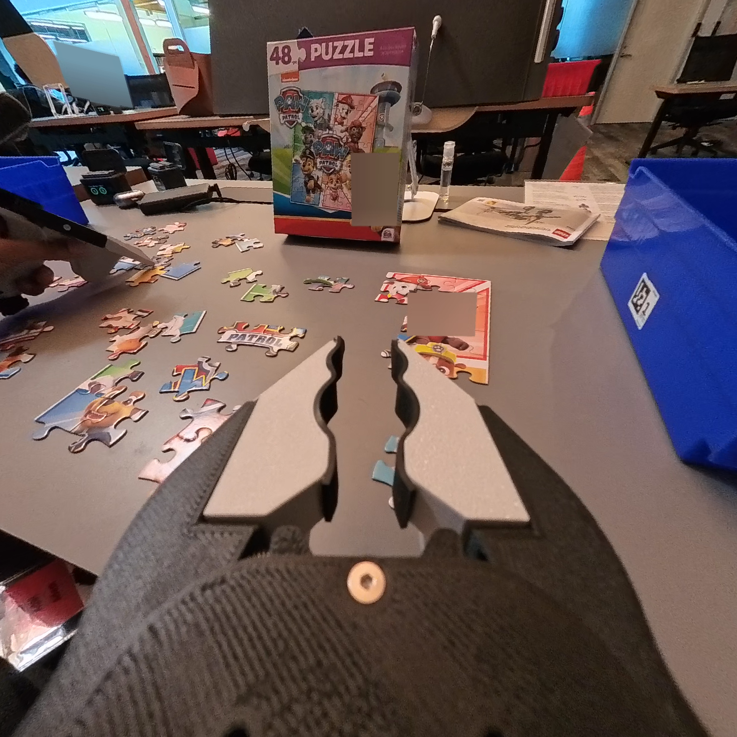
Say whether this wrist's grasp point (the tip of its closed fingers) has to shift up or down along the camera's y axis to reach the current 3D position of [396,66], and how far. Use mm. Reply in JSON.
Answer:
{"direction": "up", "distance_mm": 319}

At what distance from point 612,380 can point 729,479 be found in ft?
0.26

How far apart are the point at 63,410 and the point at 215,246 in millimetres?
313

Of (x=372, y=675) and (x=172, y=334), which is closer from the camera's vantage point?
(x=372, y=675)

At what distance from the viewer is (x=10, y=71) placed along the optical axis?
12.551ft

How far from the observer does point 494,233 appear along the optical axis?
0.45 m

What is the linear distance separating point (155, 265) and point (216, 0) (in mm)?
380

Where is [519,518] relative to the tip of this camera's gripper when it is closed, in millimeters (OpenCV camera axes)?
(31, 45, -89)

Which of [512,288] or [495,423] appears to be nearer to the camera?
[495,423]

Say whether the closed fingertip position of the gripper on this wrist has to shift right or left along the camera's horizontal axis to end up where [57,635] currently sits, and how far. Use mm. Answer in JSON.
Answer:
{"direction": "left", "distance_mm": 195}

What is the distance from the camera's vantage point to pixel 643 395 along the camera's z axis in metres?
0.22

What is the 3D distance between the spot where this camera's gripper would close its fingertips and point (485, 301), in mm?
209

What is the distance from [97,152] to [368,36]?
656 mm

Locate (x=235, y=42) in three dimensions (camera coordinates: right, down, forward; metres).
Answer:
(-0.190, -0.466, 0.441)

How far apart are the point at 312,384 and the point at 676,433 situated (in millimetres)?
221

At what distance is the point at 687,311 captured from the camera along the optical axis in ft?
0.62

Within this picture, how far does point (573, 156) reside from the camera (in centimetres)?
195.4

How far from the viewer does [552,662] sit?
0.04m

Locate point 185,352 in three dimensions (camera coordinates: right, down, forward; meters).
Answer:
(-0.166, -0.014, 0.281)

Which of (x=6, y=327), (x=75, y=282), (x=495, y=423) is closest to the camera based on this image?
(x=495, y=423)

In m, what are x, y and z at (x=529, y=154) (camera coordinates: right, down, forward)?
(1.336, -1.767, 2.558)

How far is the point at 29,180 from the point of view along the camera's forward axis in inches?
19.02

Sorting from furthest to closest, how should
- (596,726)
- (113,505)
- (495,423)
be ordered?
1. (113,505)
2. (495,423)
3. (596,726)

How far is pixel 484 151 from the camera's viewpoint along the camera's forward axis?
77.55 inches

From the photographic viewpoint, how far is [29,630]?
0.654 feet

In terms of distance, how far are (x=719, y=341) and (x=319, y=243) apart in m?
0.42

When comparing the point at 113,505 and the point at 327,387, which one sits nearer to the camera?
the point at 327,387
